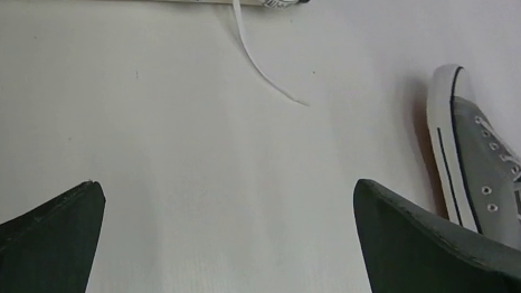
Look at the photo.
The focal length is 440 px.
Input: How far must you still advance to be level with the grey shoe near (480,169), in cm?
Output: 17.8
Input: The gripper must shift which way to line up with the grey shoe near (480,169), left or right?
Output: right
